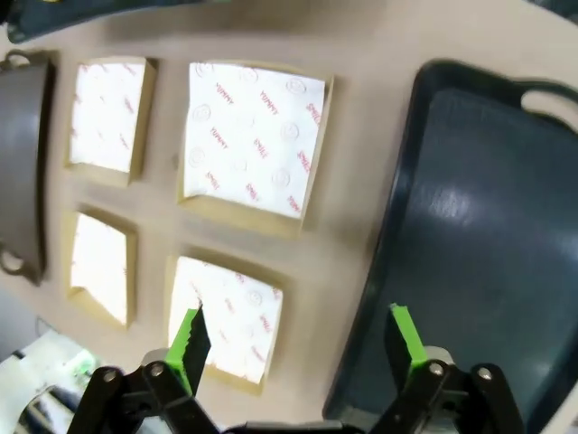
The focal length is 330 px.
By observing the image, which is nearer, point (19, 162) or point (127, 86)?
point (127, 86)

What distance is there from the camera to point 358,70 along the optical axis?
26.3 centimetres

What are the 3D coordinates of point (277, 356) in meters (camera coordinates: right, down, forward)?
(-0.018, 0.149, 0.350)

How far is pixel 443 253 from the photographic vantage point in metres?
0.276

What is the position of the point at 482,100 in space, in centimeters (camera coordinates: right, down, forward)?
(16.5, -10.8, 23.9)

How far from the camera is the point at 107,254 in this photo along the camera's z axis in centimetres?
38.4

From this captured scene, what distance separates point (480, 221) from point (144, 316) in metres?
0.408

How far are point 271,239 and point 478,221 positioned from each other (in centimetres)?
19.6

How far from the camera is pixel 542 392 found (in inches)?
10.69

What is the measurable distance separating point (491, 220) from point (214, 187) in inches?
10.64

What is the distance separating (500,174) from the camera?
248 millimetres

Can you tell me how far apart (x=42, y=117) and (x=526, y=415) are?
783 mm

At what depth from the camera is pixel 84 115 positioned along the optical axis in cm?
34.9

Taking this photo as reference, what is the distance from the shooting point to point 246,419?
1.269ft

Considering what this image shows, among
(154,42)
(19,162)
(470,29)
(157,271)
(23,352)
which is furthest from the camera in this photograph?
(23,352)

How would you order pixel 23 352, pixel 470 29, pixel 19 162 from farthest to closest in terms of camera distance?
1. pixel 23 352
2. pixel 19 162
3. pixel 470 29

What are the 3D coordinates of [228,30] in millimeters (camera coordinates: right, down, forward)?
(-65, -195, 285)

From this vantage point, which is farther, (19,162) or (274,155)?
(19,162)

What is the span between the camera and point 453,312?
28.4cm

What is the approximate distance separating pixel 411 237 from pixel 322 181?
0.311ft

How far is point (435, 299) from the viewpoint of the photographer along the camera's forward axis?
0.939 feet

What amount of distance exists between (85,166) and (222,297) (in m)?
0.249

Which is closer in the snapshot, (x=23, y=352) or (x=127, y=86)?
(x=127, y=86)
